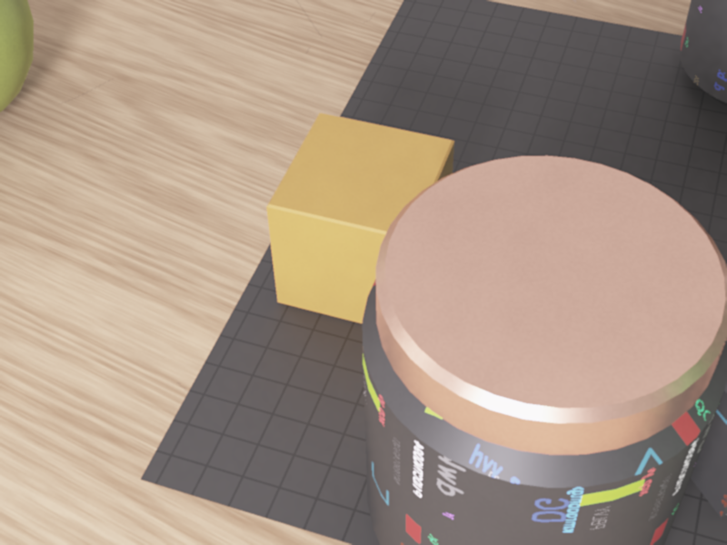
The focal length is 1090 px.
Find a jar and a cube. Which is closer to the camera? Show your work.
Jar: pixel (540, 358), depth ≈ 21.3 cm
Cube: pixel (345, 209), depth ≈ 31.3 cm
Comparison: 21.3 < 31.3
Closer: jar
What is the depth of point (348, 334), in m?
0.338
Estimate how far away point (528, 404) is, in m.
0.205
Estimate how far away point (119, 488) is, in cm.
30.4
